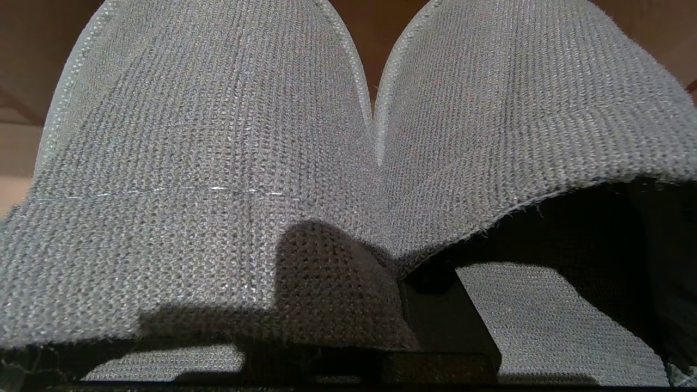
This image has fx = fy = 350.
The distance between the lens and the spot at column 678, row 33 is 55.1 cm.
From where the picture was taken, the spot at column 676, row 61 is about 54.8 cm away.
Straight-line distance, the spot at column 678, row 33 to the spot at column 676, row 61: 4.6 cm.
